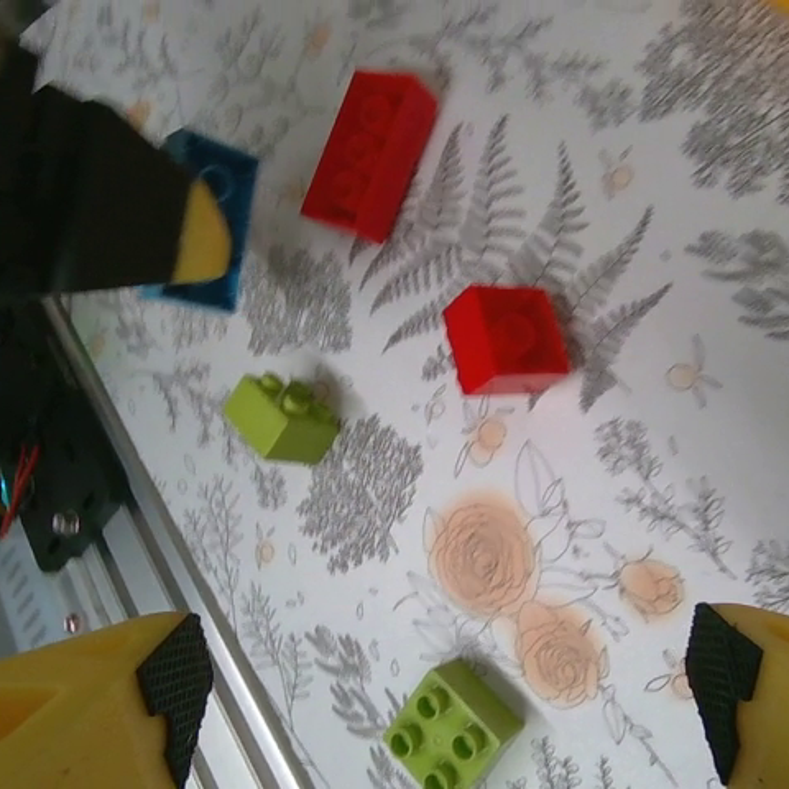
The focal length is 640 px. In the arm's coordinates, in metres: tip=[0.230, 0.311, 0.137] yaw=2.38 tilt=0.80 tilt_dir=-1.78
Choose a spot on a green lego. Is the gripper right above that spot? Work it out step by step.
Green lego: pixel (278, 418)
Where the gripper would land: (633, 582)
Offset right in the picture: about -0.117 m
Offset up in the picture: about 0.059 m
Picture right, in the arm's axes = (cos(yaw), sin(yaw)) = (cos(2.38), sin(2.38)) = (-0.724, 0.690)
Picture up, in the arm's axes = (-sin(yaw), cos(yaw)) = (-0.690, -0.724)
Move = offset right * picture right + offset up * picture up = -0.117 * (-0.724, 0.690) + 0.059 * (-0.690, -0.724) = (0.044, -0.123) m
Target = tip + move = (0.230, 0.311) + (0.044, -0.123) = (0.274, 0.188) m
Distance to move = sqrt(0.044^2 + (-0.123)^2) = 0.131 m
Lined up (within 0.02 m)? 0.131 >= 0.02, so no
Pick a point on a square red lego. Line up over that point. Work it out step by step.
Square red lego: pixel (510, 337)
Where the gripper would land: (633, 582)
Offset right in the picture: about -0.026 m
Offset up in the picture: about 0.076 m
Picture right, in the arm's axes = (cos(yaw), sin(yaw)) = (cos(2.38), sin(2.38)) = (-0.724, 0.690)
Picture up, in the arm's axes = (-sin(yaw), cos(yaw)) = (-0.690, -0.724)
Move = offset right * picture right + offset up * picture up = -0.026 * (-0.724, 0.690) + 0.076 * (-0.690, -0.724) = (-0.034, -0.073) m
Target = tip + move = (0.230, 0.311) + (-0.034, -0.073) = (0.196, 0.238) m
Distance to move = sqrt((-0.034)^2 + (-0.073)^2) = 0.081 m
Lined up already (within 0.02 m)? 0.081 >= 0.02, so no
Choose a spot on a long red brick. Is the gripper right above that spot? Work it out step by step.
Long red brick: pixel (370, 145)
Where the gripper would land: (633, 582)
Offset right in the picture: about -0.081 m
Offset up in the picture: about 0.165 m
Picture right, in the arm's axes = (cos(yaw), sin(yaw)) = (cos(2.38), sin(2.38)) = (-0.724, 0.690)
Picture up, in the arm's axes = (-sin(yaw), cos(yaw)) = (-0.690, -0.724)
Move = offset right * picture right + offset up * picture up = -0.081 * (-0.724, 0.690) + 0.165 * (-0.690, -0.724) = (-0.055, -0.175) m
Target = tip + move = (0.230, 0.311) + (-0.055, -0.175) = (0.175, 0.136) m
Distance to move = sqrt((-0.055)^2 + (-0.175)^2) = 0.183 m
Lined up (within 0.02 m)? 0.183 >= 0.02, so no
